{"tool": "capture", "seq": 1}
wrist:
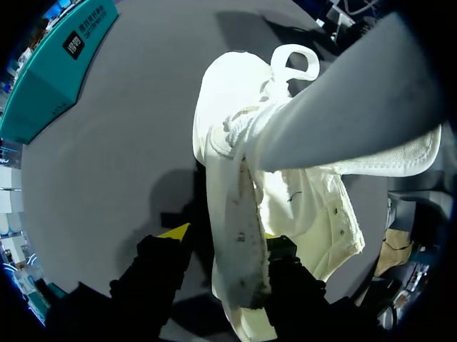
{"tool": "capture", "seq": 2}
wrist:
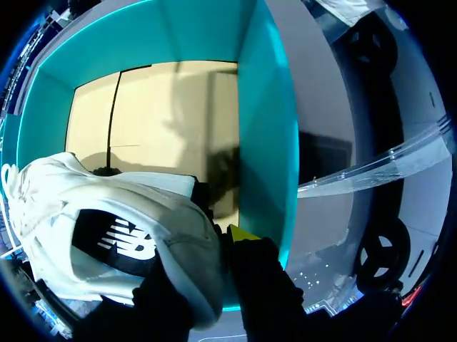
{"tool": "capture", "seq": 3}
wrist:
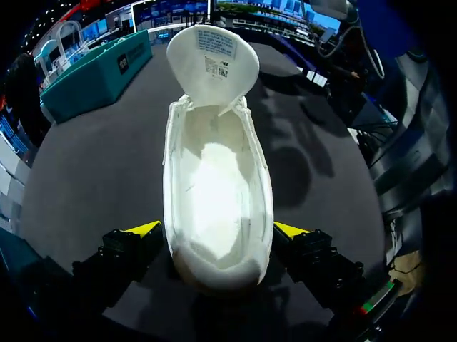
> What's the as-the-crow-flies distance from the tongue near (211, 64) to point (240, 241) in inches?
6.9 inches
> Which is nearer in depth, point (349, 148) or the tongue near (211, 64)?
the tongue near (211, 64)
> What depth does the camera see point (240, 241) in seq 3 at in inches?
5.9 inches
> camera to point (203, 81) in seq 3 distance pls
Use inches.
5.0 inches
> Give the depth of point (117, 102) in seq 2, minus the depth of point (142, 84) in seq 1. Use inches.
1.2 inches
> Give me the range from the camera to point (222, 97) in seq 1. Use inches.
6.0 inches
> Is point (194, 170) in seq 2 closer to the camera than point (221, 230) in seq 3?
no
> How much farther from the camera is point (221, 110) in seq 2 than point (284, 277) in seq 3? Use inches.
2.7 inches
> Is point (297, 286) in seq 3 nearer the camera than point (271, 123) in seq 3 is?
yes
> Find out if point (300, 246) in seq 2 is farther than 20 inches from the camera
no
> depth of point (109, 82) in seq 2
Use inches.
7.2 inches
